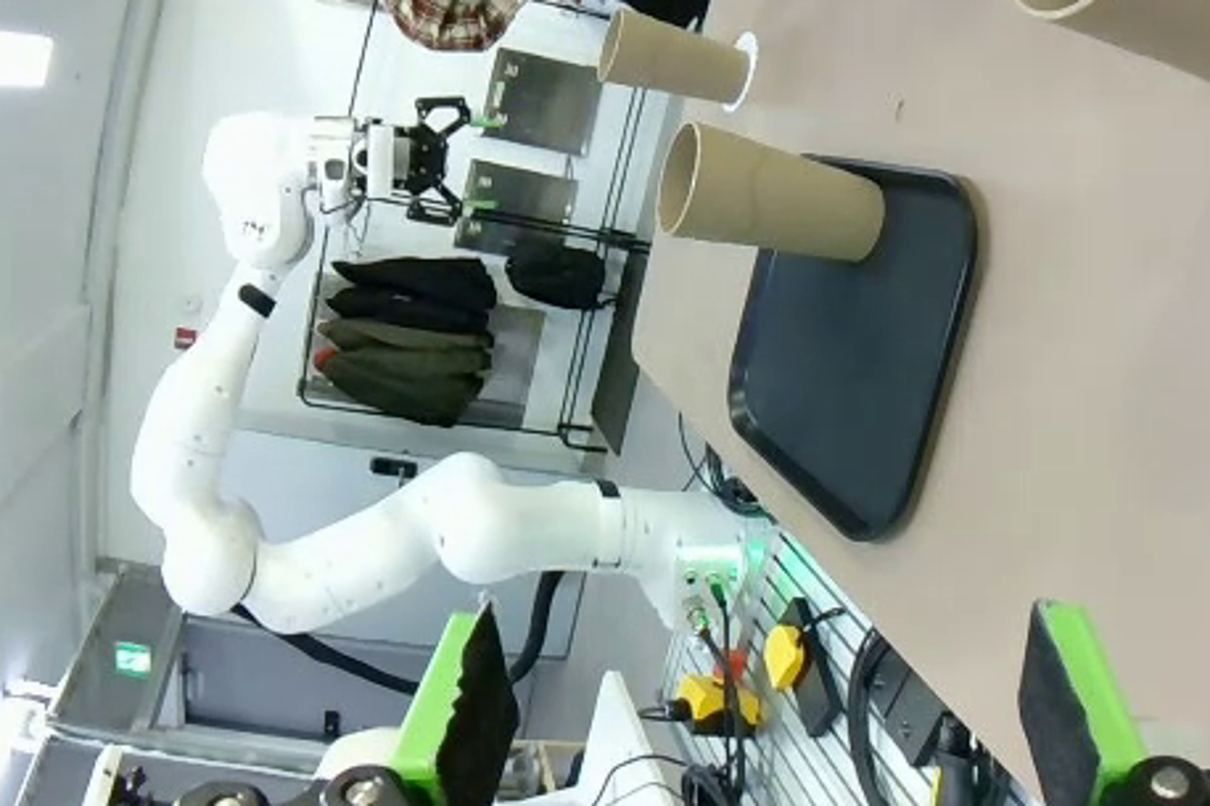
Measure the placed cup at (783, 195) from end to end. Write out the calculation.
Physical size ~ 17.2 cm
Edge pixels: (661, 175), (882, 212)
Size in pixels = sqrt((882 - 661)**2 + (212 - 175)**2) = 224 px
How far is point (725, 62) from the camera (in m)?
1.038
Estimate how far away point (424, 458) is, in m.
4.197
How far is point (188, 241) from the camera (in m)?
3.935
